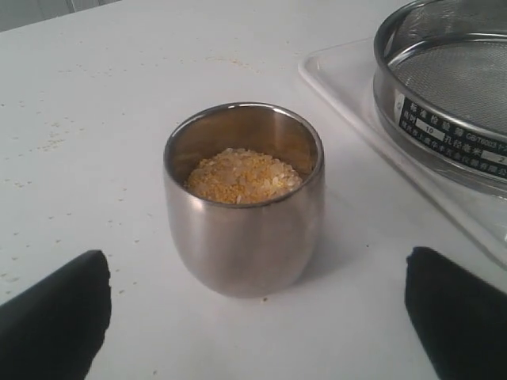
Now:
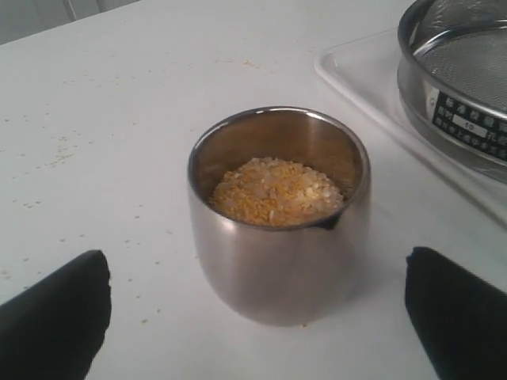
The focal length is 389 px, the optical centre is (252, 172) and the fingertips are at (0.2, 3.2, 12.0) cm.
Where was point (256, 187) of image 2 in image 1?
[227, 174]
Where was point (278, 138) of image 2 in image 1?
[249, 132]
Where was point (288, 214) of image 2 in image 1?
[254, 199]
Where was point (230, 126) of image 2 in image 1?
[205, 118]
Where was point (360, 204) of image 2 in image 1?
[313, 188]
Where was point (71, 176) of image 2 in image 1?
[62, 159]
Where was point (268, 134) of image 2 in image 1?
[240, 127]
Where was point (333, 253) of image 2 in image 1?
[289, 230]
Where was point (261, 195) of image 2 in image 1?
[232, 182]
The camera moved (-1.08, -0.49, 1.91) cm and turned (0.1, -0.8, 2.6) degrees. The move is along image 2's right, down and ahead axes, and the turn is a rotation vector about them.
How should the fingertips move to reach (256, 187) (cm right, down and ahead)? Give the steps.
Same point in image 1: (227, 174)
Lens distortion: small
Without the rotation = (227, 174) rotated by (-0.1, 0.8, -2.6) degrees = (233, 176)
Shift in x = 233 - 256 = -23 px
Pixels from centre = 233 - 252 = -19 px
Depth = (focal length * move right - pixels from centre * move ahead) / shift = (389 * (-1.08) - (-19) * 1.91) / (-23) = (-420.12 - (-36.29)) / (-23) = -383.83 / (-23) = 16.7 cm
Right of the camera = (x - centre x) * depth / focal length = (256 - 252) * 16.7 / 389 = 0.2 cm
Down from the camera = (y - centre y) * depth / focal length = (187 - 172) * 16.7 / 389 = 0.6 cm
Offset = (right, down, depth) - fingertips = (0.2, 0.6, 16.7) - (0.2, 3.2, 12.0) = (0.0, -2.6, 4.7) cm
Between the fingers? no
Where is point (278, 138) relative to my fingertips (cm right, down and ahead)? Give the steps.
Same point in image 1: (249, 132)
Lens distortion: small
Without the rotation = (249, 132) rotated by (-0.1, 0.8, -2.6) degrees = (253, 133)
Shift in x = 253 - 278 = -25 px
Pixels from centre = 253 - 252 = 1 px
Depth = (focal length * move right - pixels from centre * move ahead) / shift = (389 * (-1.08) - 1 * 1.91) / (-25) = (-420.12 - 1.91) / (-25) = -422.03 / (-25) = 16.9 cm
Right of the camera = (x - centre x) * depth / focal length = (278 - 252) * 16.9 / 389 = 1.1 cm
Down from the camera = (y - centre y) * depth / focal length = (138 - 172) * 16.9 / 389 = -1.5 cm
Offset = (right, down, depth) - fingertips = (1.1, -1.5, 16.9) - (0.2, 3.2, 12.0) = (0.9, -4.7, 4.9) cm
Between the fingers? no
